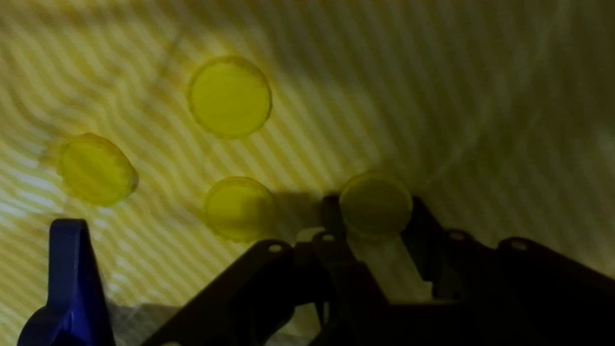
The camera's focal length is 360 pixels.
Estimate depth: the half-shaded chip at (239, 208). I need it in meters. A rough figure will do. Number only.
0.16
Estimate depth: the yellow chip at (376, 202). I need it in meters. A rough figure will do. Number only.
0.16
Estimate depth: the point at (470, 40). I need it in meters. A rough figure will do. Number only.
0.13
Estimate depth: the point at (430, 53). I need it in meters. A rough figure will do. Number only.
0.13
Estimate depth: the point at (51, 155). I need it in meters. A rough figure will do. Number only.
0.15
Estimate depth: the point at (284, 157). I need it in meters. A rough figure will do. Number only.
0.15
